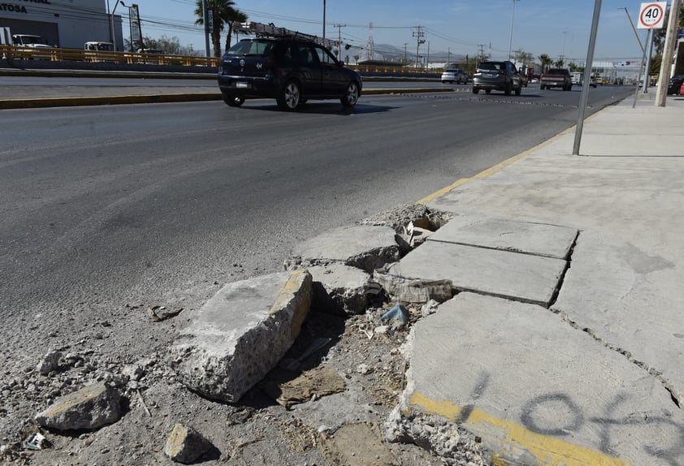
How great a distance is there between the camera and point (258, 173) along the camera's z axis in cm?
638

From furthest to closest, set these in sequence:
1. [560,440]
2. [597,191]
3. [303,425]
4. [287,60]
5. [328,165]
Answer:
1. [287,60]
2. [328,165]
3. [597,191]
4. [303,425]
5. [560,440]

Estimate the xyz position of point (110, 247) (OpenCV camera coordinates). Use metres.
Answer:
(-1.61, 0.10, 3.83)

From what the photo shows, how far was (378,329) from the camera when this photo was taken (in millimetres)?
2793

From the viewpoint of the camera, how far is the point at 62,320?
2779mm

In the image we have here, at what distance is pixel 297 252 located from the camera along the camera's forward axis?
353 centimetres

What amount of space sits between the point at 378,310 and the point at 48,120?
9.38 m

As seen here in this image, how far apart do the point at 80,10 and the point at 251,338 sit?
65954 mm

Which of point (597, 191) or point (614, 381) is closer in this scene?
point (614, 381)

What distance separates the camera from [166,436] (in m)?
2.02

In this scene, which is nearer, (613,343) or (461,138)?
(613,343)

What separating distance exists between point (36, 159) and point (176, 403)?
213 inches

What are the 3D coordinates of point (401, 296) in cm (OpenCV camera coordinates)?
(33, 35, 302)

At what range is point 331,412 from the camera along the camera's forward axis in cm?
218

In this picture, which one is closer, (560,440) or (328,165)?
(560,440)

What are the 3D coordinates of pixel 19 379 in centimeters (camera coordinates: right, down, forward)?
(-133, 60, 227)

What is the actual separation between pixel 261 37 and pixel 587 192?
11043mm

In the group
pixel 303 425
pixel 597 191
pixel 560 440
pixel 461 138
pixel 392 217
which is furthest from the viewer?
pixel 461 138

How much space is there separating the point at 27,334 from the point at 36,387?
19.3 inches

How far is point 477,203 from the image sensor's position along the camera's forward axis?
479 cm

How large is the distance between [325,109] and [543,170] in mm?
9954

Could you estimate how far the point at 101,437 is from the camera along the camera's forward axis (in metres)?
2.03

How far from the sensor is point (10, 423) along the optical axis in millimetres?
2043
